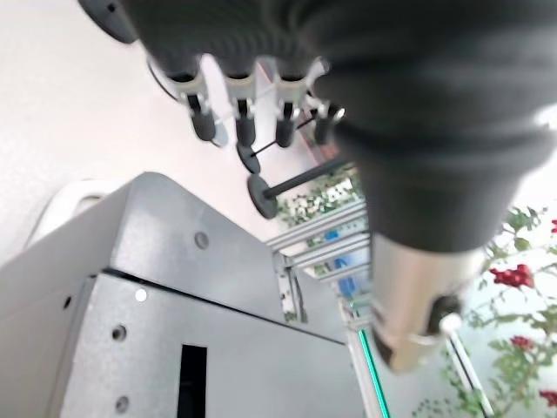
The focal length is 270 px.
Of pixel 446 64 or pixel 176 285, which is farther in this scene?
pixel 176 285

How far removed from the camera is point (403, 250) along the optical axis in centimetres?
7.2

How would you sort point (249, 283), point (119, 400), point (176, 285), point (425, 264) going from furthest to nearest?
point (249, 283) > point (176, 285) > point (119, 400) > point (425, 264)

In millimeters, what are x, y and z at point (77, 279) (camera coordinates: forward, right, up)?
(177, -134, -36)

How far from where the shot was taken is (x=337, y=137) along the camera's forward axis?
0.232ft

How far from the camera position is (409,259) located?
7.2 centimetres

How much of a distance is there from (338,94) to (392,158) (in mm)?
20

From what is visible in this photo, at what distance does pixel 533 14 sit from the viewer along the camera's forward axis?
0.140ft

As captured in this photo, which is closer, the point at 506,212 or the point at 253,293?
the point at 506,212

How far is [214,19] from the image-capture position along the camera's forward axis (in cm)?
6.8

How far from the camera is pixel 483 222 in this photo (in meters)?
0.062

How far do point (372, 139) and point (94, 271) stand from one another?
0.182 meters

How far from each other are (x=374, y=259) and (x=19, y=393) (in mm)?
191

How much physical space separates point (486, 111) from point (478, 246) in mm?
32

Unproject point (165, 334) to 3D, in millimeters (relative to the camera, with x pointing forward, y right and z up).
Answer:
(180, -78, -73)

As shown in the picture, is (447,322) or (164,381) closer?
(447,322)

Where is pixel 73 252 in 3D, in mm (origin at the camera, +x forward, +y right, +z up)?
(203, -157, -21)

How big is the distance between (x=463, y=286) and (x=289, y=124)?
13.6cm

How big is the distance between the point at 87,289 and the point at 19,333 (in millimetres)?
69

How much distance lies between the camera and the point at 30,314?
17.7cm

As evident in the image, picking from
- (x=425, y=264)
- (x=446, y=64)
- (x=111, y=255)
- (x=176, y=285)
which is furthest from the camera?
(x=176, y=285)

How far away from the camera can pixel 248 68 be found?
0.402ft

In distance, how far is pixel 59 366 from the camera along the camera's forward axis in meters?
0.132
